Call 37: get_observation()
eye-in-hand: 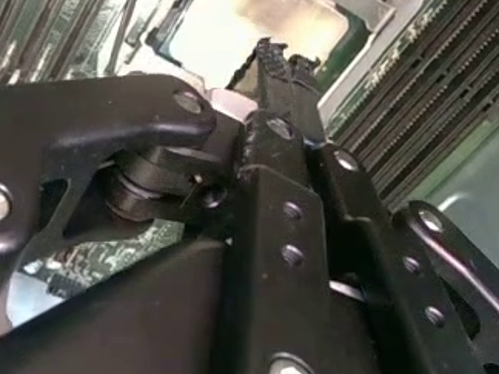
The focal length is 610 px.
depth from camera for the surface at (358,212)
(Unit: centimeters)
~10.9 cm
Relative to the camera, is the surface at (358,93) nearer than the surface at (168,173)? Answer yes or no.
no
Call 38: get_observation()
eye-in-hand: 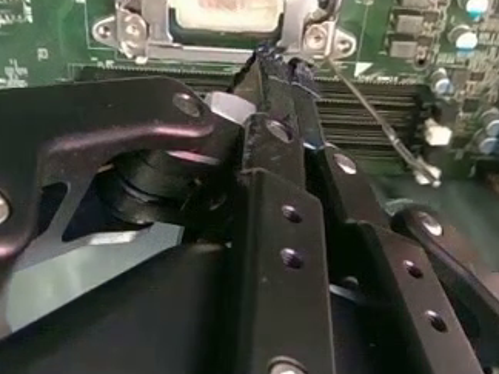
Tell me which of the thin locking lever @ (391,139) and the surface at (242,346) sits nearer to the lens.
the surface at (242,346)
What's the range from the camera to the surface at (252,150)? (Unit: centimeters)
~11.0 cm
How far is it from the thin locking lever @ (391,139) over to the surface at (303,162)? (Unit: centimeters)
~13.7 cm
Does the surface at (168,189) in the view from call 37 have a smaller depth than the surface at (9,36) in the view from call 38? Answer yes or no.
yes
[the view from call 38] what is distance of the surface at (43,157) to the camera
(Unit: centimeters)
~8.1 cm
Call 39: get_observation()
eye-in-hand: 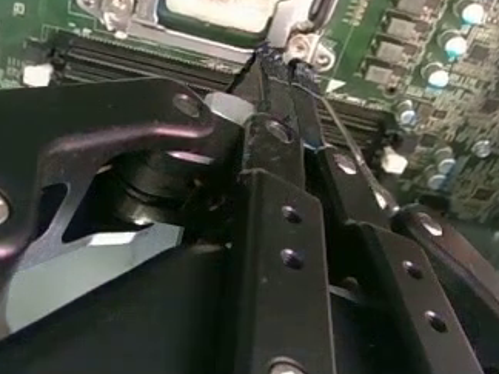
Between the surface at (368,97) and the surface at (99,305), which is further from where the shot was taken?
the surface at (368,97)
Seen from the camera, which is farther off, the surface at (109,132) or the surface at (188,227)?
the surface at (188,227)
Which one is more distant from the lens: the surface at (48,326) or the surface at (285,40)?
the surface at (285,40)
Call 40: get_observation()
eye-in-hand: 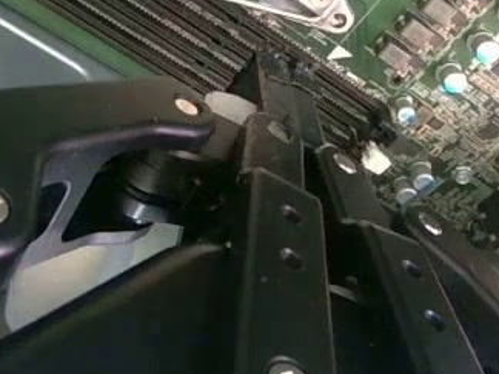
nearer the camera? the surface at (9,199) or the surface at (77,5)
the surface at (9,199)
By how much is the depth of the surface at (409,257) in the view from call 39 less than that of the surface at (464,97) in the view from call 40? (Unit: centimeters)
12.3 cm
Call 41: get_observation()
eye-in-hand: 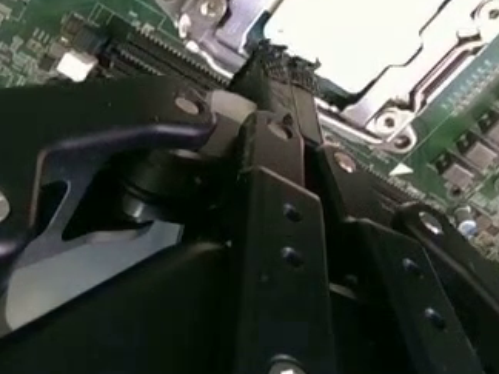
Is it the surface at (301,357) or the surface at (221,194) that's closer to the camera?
the surface at (301,357)
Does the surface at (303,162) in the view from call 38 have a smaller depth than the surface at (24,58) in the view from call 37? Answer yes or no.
yes
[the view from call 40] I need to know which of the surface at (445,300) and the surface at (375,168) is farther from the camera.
the surface at (375,168)
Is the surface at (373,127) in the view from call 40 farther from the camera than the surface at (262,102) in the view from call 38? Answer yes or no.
yes
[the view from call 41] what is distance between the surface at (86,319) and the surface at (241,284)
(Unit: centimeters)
~1.8 cm
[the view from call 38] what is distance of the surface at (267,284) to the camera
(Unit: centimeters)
~7.6 cm
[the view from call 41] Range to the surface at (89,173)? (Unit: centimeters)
~9.4 cm
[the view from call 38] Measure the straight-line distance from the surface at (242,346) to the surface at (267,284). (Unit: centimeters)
~1.2 cm
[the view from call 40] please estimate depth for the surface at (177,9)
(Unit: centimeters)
~19.8 cm
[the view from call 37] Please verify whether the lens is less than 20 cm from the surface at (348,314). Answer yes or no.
yes
